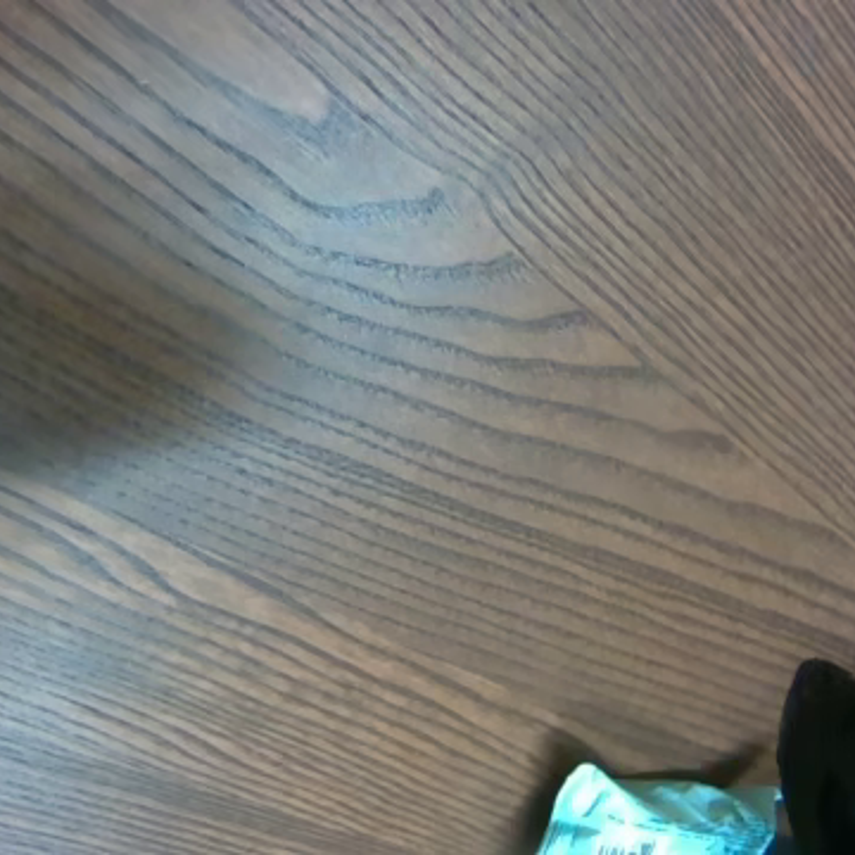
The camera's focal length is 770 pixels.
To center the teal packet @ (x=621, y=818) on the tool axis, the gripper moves 11 centimetres to the right and 21 centimetres down.
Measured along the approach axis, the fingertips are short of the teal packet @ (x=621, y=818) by 14 centimetres.
